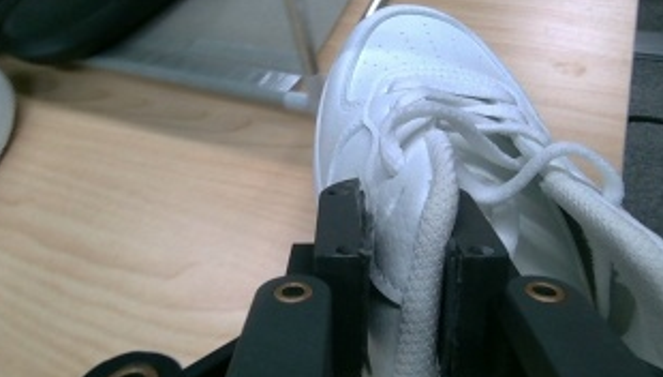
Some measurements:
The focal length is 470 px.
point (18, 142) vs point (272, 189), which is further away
Point (18, 142) is the farther one.
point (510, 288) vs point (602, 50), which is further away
Point (602, 50) is the farther one.
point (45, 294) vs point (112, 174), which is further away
Point (112, 174) is the farther one.
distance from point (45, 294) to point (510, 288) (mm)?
Close to 265 mm.
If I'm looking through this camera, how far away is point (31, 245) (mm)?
About 279 mm.
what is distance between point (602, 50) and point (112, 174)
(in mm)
Straight line: 318 mm.
